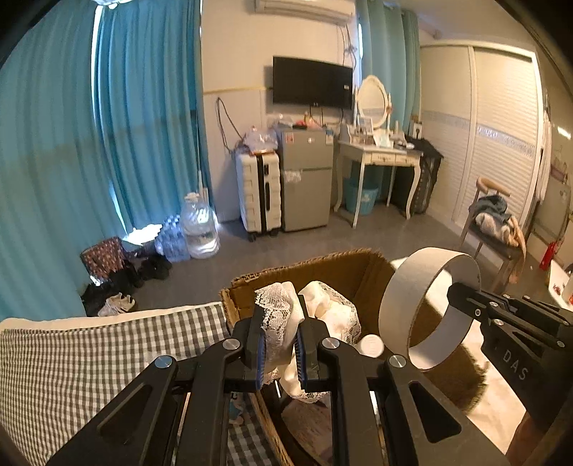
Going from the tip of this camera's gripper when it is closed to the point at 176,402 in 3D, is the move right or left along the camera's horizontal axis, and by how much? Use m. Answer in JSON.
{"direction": "left", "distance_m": 0.032}

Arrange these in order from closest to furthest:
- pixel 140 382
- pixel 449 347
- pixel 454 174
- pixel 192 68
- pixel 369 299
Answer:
pixel 140 382 < pixel 449 347 < pixel 369 299 < pixel 192 68 < pixel 454 174

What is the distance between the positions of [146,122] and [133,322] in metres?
1.753

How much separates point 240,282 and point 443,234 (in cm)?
223.3

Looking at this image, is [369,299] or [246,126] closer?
[369,299]

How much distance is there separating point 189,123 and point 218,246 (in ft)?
3.399

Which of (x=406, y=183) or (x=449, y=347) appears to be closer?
(x=449, y=347)

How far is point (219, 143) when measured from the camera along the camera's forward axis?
5.324 ft

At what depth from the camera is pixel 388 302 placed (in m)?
0.117

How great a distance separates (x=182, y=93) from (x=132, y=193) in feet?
3.204

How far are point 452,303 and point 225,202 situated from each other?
6.302 ft

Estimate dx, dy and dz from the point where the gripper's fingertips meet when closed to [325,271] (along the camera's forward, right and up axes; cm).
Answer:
(17.5, 6.7, -0.1)

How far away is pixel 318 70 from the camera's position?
1.380 meters

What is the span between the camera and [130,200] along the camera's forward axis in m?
1.646

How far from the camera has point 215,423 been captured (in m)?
0.039

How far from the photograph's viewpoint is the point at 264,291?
11.1cm

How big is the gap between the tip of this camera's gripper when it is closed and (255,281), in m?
0.144

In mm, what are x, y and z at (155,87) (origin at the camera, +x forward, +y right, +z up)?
(1241, -998, 1286)

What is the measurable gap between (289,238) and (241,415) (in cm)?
151.7

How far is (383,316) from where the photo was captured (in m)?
0.119

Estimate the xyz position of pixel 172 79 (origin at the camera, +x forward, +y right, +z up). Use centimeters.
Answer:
(124.4, -84.9, 133.1)

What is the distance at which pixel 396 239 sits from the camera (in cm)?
169.3

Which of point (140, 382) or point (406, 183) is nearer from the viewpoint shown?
point (140, 382)

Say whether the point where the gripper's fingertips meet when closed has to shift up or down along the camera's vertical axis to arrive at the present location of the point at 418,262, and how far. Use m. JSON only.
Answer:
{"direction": "up", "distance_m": 0.025}

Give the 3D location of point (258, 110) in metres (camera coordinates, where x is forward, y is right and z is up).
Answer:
(1.553, -0.161, 1.095)

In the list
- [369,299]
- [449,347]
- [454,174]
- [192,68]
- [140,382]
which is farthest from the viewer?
[454,174]

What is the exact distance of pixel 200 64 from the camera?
1.208m
